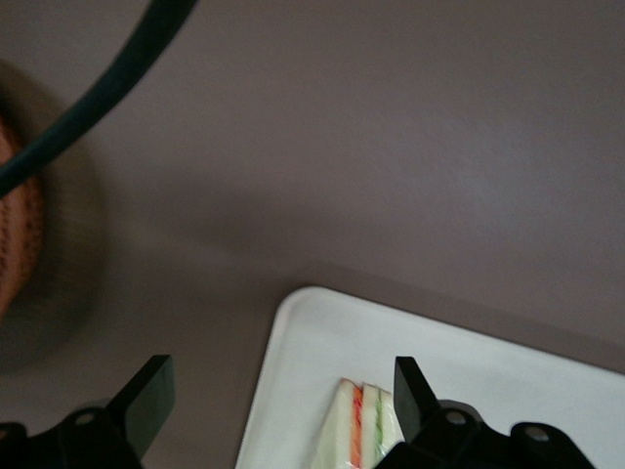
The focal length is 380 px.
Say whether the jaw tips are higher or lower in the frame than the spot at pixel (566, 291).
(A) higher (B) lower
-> (B) lower
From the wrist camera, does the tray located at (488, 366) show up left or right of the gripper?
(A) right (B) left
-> (A) right
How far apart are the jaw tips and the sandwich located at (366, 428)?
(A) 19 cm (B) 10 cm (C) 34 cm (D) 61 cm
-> (A) 19 cm
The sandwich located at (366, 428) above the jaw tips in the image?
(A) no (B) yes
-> (A) no
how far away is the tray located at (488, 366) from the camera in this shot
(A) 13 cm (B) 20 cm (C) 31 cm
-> (C) 31 cm
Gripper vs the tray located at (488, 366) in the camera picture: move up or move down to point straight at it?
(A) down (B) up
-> (A) down
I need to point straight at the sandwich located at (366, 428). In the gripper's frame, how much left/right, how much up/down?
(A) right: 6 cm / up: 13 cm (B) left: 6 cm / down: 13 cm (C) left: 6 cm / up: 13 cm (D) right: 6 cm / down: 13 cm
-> (D) right: 6 cm / down: 13 cm
